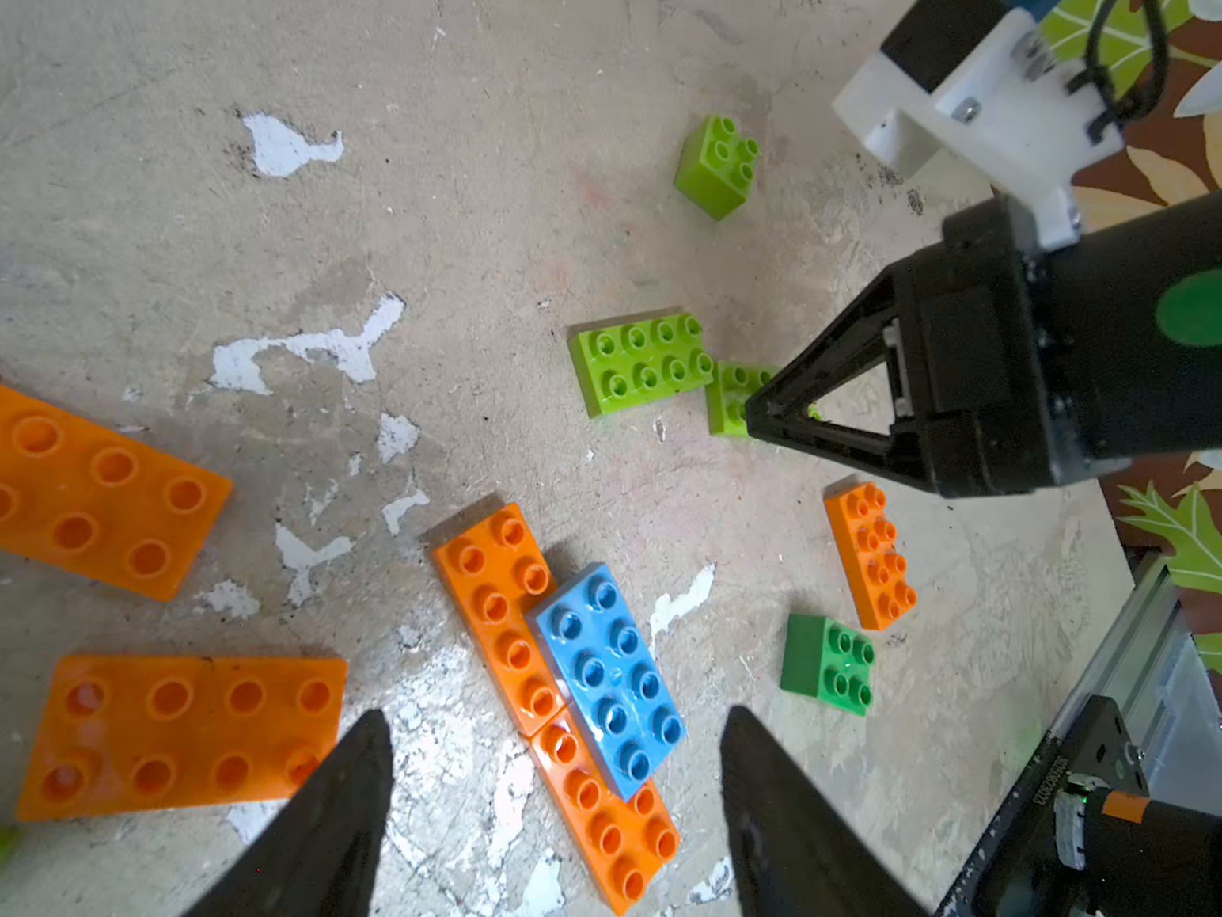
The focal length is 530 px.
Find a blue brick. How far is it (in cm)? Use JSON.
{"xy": [613, 688], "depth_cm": 17.8}
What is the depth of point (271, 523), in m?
0.16
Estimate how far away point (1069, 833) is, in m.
0.29
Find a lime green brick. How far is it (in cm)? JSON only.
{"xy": [714, 176], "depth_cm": 25.3}
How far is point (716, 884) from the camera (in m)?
0.21
